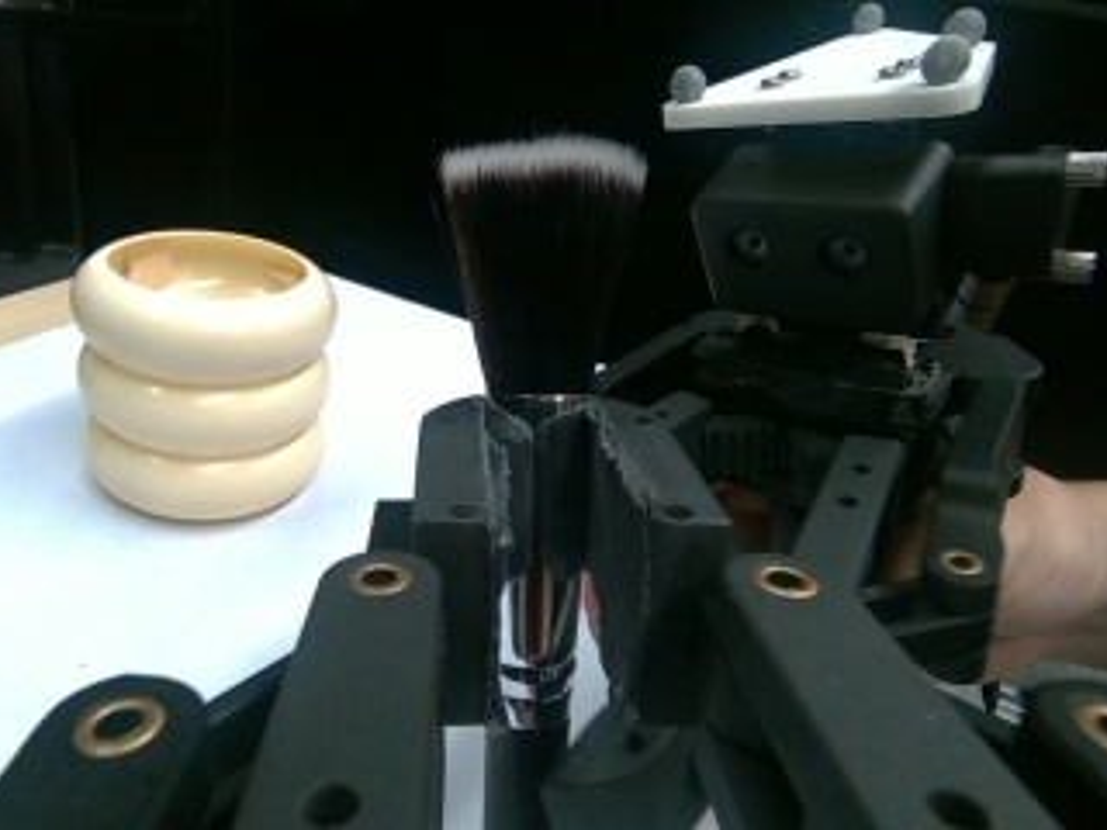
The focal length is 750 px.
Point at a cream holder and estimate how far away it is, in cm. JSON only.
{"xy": [240, 458], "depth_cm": 30.1}
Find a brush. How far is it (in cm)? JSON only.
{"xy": [537, 198], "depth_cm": 8.2}
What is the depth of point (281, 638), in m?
0.267
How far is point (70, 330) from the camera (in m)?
0.438
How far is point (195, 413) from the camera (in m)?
0.281
